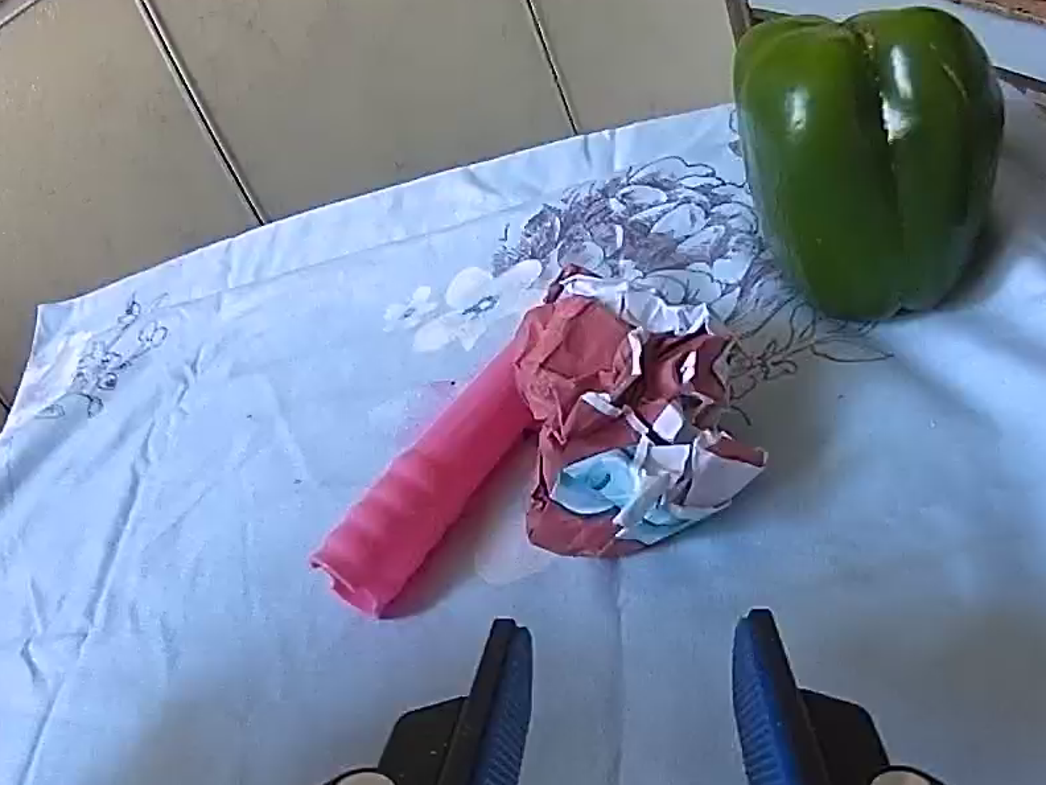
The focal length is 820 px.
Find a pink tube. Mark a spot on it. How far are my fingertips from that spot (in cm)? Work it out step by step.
Where the fingertips would meet: pixel (636, 653), depth ≈ 12.9 cm
Pink tube: pixel (410, 509), depth ≈ 20.6 cm
Forward = object depth − fingertip depth = 20.6 − 12.9 = 7.7 cm
Right of the fingertips ≈ -5.8 cm
Down from the fingertips ≈ -1.6 cm
Distance = √(forward² + right² + down²) = √(7.7² + (-5.8)² + (-1.6)²) = 9.8 cm
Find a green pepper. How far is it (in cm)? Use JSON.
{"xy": [872, 122], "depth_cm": 18.6}
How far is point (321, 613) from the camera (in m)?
0.212
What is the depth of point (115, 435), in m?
0.312
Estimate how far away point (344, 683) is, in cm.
19.3
